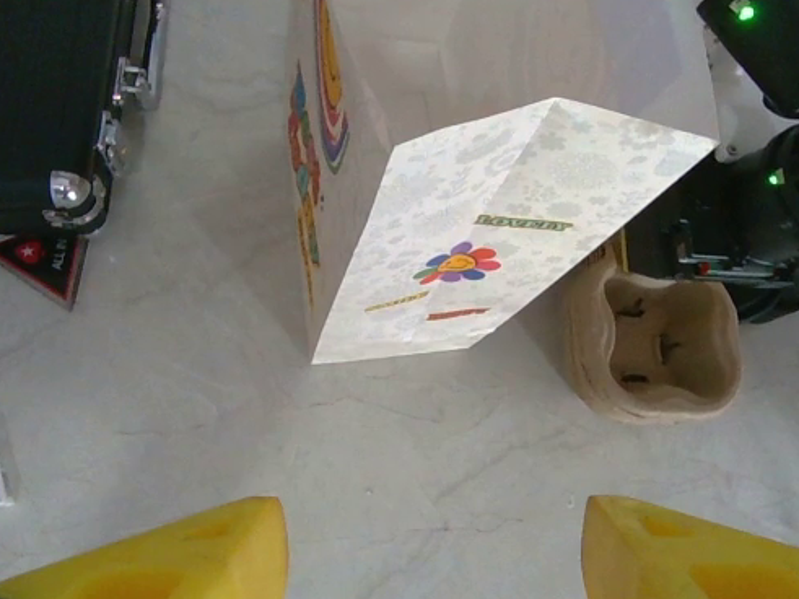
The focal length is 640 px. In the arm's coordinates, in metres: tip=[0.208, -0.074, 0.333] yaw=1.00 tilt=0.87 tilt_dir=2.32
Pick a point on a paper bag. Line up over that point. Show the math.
Paper bag: at (500, 88)
Spot straight below the gripper: (285, 543)
Error right in the picture ~ 0.097 m
Error up in the picture ~ 0.247 m
Picture right, in the arm's axes = (cos(yaw), sin(yaw)) = (cos(1.00), sin(1.00)) = (0.540, 0.841)
Picture up, in the arm's axes = (-sin(yaw), cos(yaw)) = (-0.841, 0.540)
Move = error right * picture right + error up * picture up = 0.097 * (0.540, 0.841) + 0.247 * (-0.841, 0.540) = (-0.155, 0.215) m
New position = tip + move = (0.208, -0.074) + (-0.155, 0.215) = (0.053, 0.141) m
Distance to move = sqrt((-0.155)**2 + 0.215**2) = 0.265 m
Lined up to begin with (within 0.02 m)? 0.265 >= 0.02, so no
